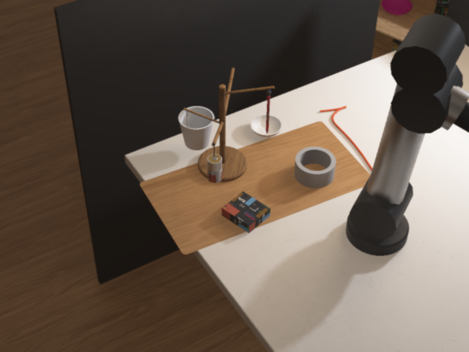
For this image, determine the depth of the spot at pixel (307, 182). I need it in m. Around 2.06 m
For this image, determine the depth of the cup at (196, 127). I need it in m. Around 2.15 m
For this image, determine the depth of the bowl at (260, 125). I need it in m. Around 2.23 m
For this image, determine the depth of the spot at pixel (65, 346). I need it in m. Around 2.76 m
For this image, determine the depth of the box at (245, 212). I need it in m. Around 1.98 m
